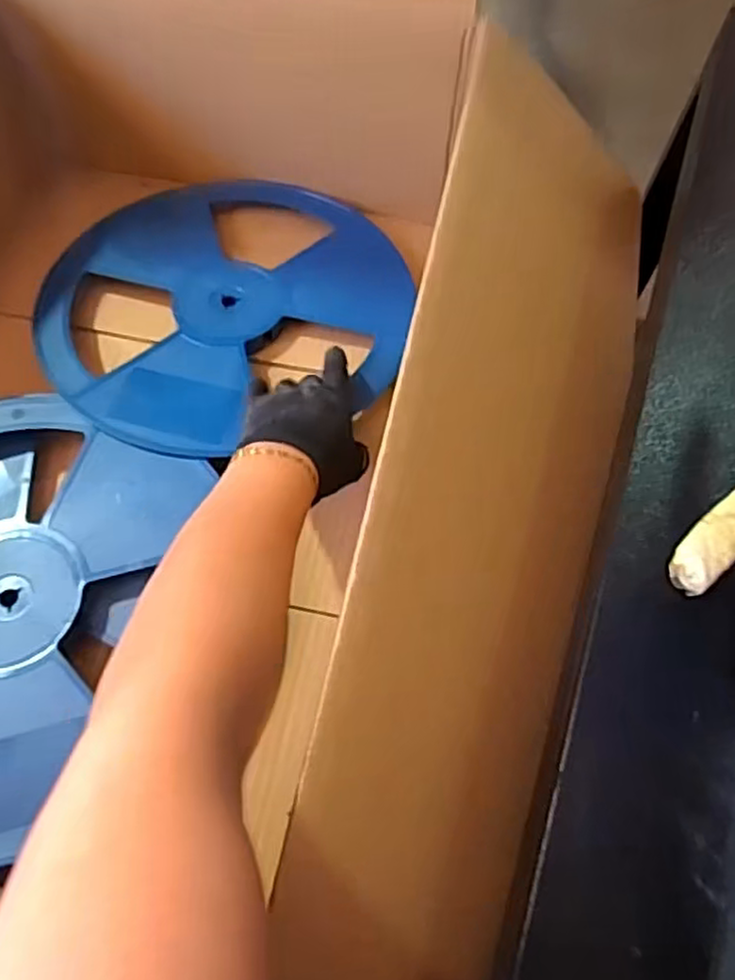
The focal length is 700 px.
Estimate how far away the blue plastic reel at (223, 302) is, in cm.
62.1
